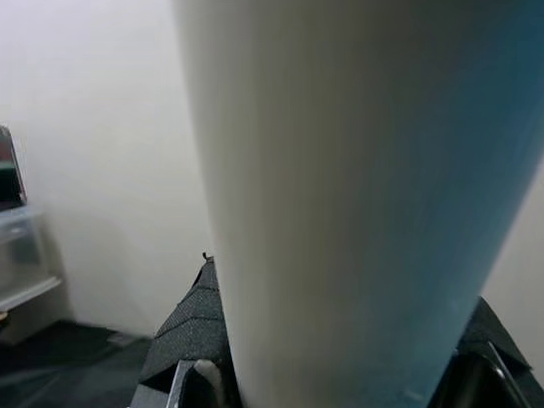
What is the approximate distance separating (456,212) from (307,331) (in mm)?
27

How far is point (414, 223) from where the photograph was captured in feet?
0.168

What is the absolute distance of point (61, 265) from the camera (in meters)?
0.748

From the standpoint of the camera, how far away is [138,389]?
2.48 inches

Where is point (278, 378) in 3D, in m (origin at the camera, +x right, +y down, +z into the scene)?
(0.001, 0.027, 0.063)

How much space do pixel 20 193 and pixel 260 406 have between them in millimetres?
792

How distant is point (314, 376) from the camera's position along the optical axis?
62mm

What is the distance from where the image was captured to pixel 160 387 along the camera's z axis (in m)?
0.063

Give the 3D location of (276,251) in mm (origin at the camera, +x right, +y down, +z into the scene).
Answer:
(1, 6, 55)

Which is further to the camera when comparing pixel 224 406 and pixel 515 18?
pixel 224 406

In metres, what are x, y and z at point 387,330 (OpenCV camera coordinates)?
(0.017, 0.019, 0.060)

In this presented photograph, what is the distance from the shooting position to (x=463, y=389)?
0.212 feet

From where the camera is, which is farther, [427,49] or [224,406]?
[224,406]

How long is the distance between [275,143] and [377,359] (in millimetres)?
38

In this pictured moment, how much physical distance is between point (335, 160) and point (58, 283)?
2.602ft

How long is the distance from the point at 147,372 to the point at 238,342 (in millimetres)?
15

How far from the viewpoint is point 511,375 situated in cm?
6.3

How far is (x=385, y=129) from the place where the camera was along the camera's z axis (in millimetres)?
45

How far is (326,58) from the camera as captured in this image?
0.042 metres
